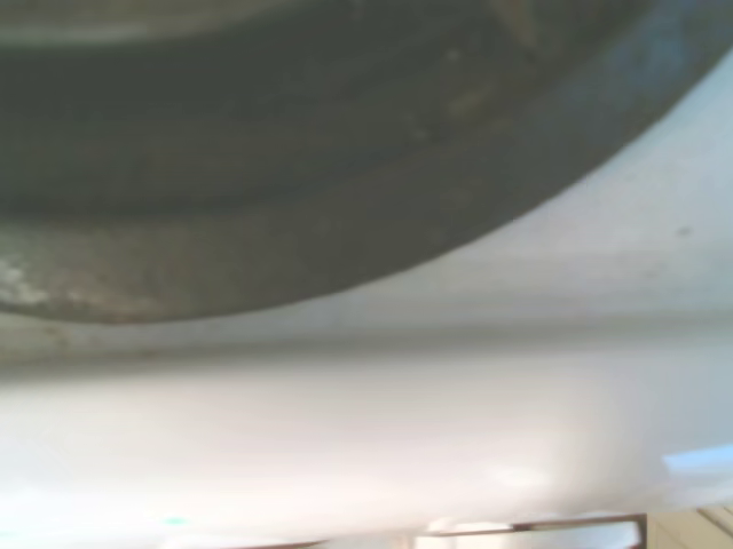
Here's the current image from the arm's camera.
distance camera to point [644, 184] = 104 mm.
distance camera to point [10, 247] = 91 mm.
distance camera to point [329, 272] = 96 mm.
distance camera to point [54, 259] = 92 mm.
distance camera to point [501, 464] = 100 mm.
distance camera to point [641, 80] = 99 mm.
